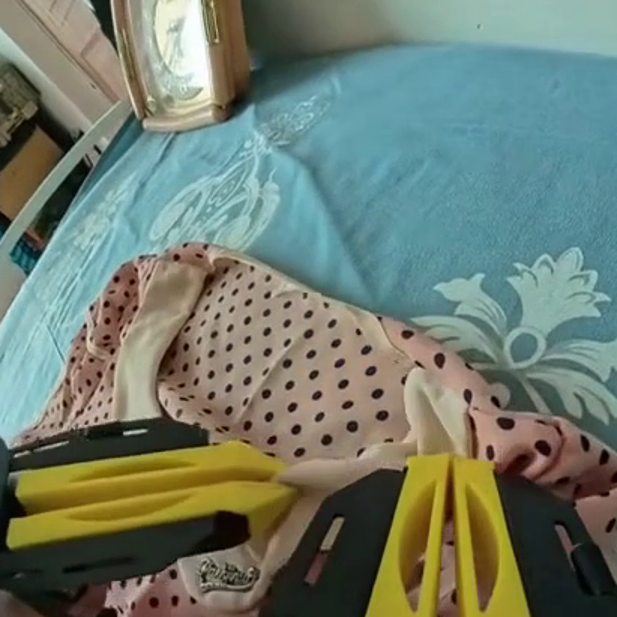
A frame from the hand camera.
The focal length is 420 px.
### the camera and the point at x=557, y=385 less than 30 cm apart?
yes

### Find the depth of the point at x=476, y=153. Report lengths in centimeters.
~36.2 cm

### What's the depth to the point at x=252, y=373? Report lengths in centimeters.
~32.5 cm

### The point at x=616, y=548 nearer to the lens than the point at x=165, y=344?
yes

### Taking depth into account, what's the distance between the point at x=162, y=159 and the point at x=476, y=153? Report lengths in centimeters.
~65.6 cm

